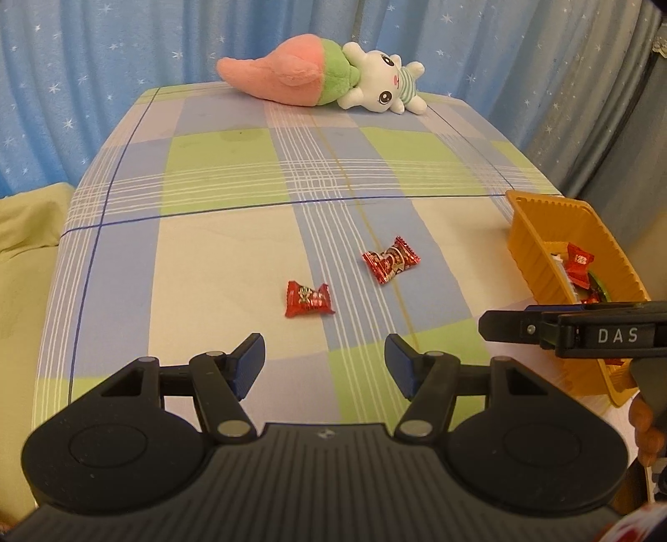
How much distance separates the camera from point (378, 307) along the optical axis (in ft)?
0.90

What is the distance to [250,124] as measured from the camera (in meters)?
0.44

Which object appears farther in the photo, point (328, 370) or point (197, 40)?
point (197, 40)

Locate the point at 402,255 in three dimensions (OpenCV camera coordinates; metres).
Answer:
(0.075, -0.009, 0.301)

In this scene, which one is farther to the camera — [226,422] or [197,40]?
[197,40]

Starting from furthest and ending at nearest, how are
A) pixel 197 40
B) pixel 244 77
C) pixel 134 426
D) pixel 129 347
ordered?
pixel 197 40 > pixel 244 77 > pixel 129 347 > pixel 134 426

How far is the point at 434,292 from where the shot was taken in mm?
292

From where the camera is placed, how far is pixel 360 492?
1.69 inches

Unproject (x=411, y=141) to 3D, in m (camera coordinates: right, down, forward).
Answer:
(0.143, -0.204, 0.477)

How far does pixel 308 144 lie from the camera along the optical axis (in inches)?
16.58

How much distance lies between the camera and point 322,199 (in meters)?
0.35

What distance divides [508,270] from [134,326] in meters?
0.40

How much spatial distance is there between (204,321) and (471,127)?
63.5cm

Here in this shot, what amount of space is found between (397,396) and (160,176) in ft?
1.18

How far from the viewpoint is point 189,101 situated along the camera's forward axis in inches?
19.22

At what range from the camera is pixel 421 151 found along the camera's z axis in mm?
459

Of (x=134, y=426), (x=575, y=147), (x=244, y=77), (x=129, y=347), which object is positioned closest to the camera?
(x=134, y=426)

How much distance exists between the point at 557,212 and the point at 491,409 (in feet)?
1.35

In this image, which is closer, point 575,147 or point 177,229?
point 177,229

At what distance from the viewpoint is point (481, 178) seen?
44.2cm

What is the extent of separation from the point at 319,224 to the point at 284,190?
6.5 cm

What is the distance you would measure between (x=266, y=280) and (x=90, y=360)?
17.6cm

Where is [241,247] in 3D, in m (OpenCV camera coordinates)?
(-0.081, -0.016, 0.293)
